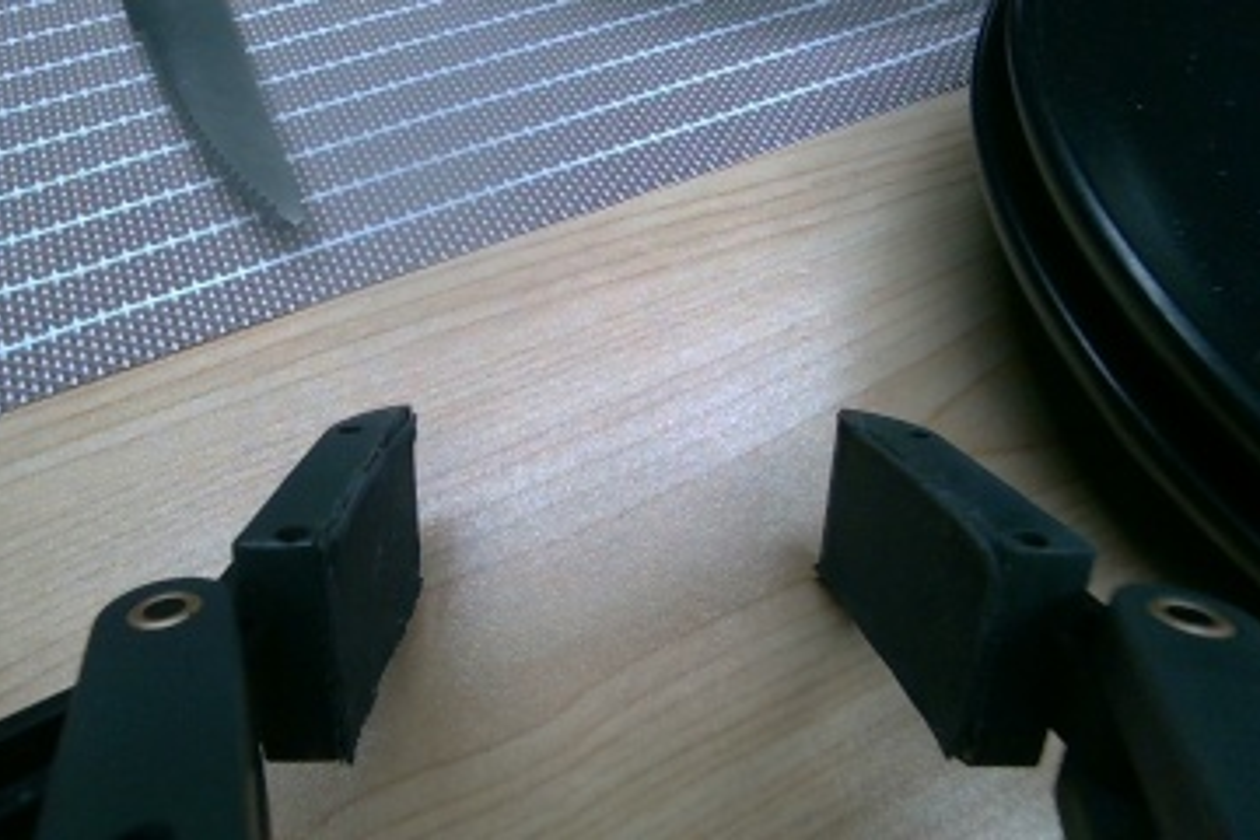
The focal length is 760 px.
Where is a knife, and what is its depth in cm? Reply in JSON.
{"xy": [253, 159], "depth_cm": 14.1}
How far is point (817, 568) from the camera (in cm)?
10.7
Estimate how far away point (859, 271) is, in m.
0.134
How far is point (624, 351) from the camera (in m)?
0.125
